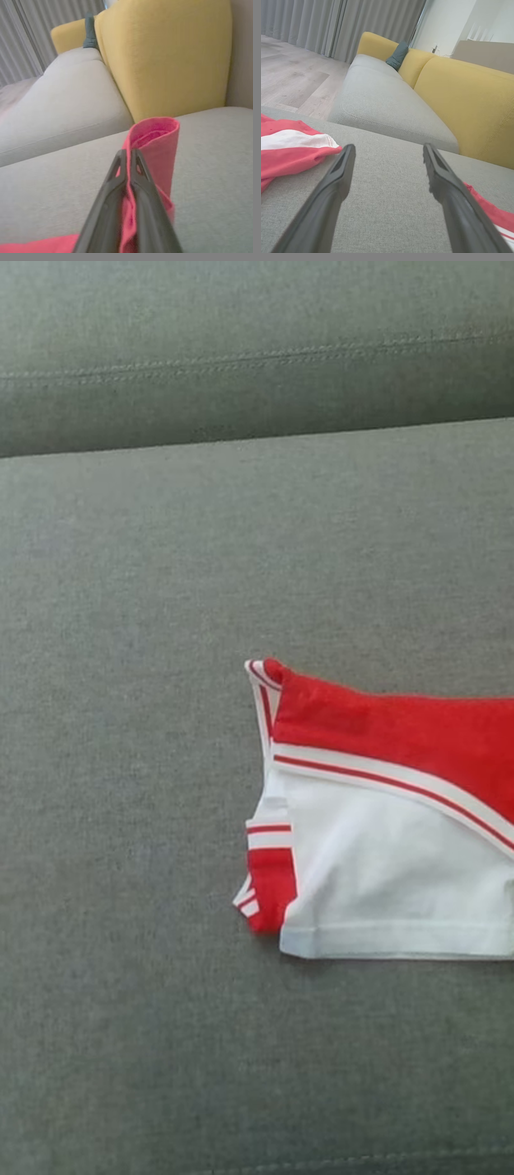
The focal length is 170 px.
Would pixel (x=317, y=218) be more than 9.9 cm from the camera in this shot? Reply YES or NO.
Answer:
NO
Tell me the distance from the viewpoint to pixel (x=315, y=149). Measure in cm.
Answer:
Approx. 27.3 cm
Which one is deeper in the image, pixel (x=383, y=33) or pixel (x=458, y=146)?
Answer:
Pixel (x=383, y=33)
What's the camera's distance to pixel (x=476, y=175)? Measure in cm.
Answer:
Approx. 42.9 cm
How much distance separates the camera from pixel (x=413, y=107)? Measure in cm.
Answer:
Approx. 86.2 cm
Quick one: depth of pixel (x=317, y=73)? Measure in cm.
Answer:
Approx. 214.0 cm
